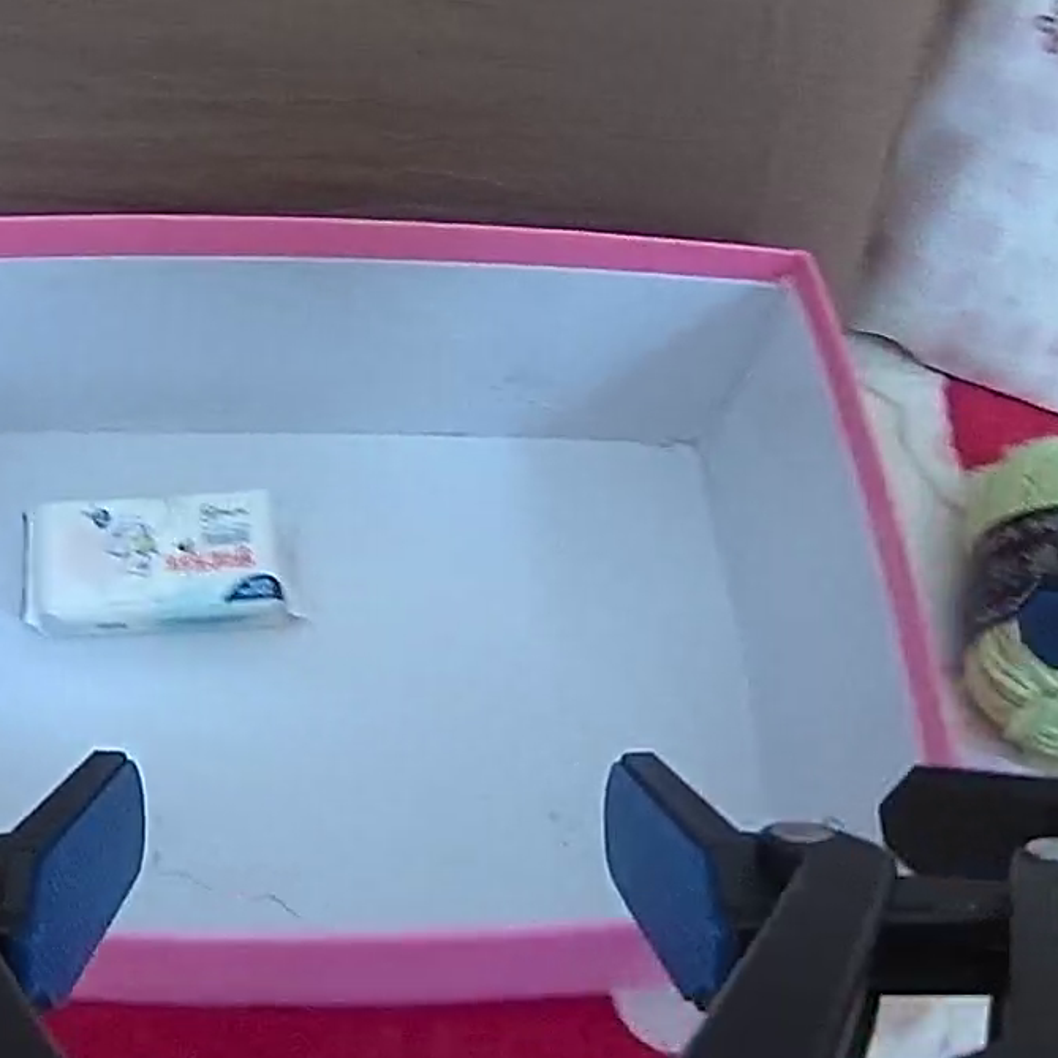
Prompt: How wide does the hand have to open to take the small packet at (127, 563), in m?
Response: 0.043 metres.

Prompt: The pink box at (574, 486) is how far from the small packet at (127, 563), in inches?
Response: 6.4 inches.

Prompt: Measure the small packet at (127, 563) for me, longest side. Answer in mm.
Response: 81 millimetres.

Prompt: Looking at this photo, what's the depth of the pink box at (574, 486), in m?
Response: 0.422 metres.

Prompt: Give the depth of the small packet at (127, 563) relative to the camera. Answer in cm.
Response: 36.9 centimetres.

